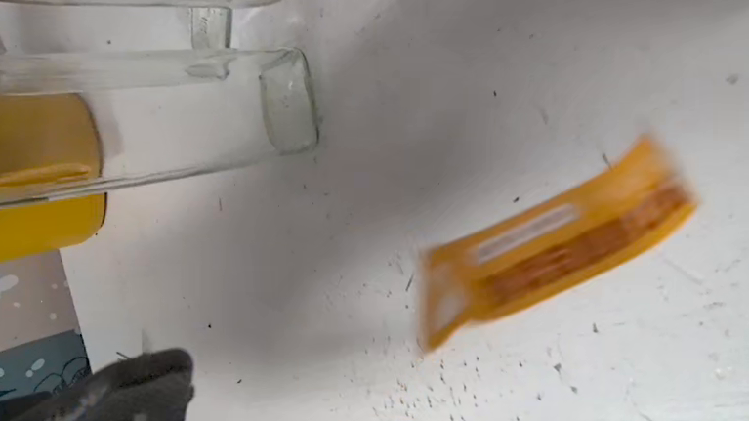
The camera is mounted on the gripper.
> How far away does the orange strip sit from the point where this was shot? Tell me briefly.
Roughly 25.4 cm from the viewpoint.
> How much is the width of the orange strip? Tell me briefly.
3.3 cm
